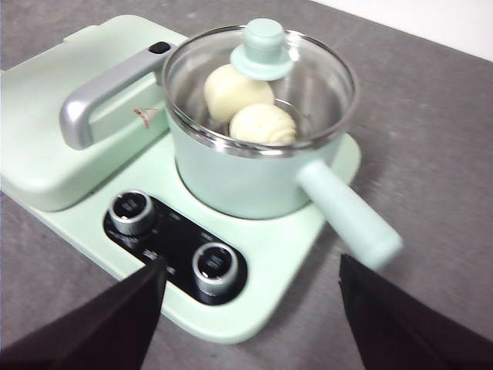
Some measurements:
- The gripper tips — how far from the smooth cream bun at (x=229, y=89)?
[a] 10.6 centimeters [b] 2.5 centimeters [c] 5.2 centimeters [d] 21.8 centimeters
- d
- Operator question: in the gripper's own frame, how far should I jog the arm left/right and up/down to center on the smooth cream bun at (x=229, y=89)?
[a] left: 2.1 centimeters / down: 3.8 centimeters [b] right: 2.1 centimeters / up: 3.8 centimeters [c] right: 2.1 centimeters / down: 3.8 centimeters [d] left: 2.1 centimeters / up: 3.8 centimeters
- d
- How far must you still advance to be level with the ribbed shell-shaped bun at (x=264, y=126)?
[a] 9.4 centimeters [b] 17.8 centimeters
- b
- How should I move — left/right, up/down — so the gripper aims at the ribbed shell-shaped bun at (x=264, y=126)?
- right: 0.9 centimeters / up: 1.3 centimeters
